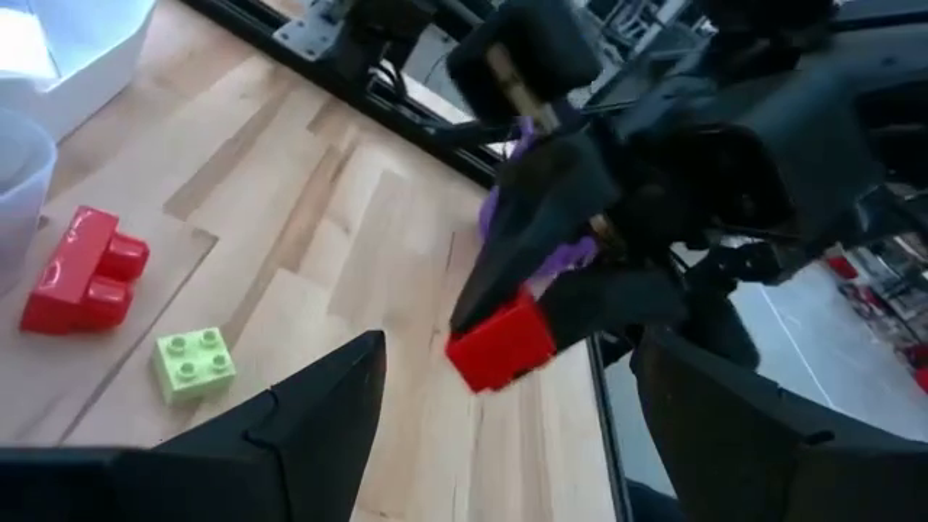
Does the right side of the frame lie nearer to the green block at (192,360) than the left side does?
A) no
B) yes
A)
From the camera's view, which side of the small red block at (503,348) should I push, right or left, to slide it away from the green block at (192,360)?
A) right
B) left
B)
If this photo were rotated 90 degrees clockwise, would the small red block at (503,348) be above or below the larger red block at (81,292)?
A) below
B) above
A)
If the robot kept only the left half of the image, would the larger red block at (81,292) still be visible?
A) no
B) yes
B)
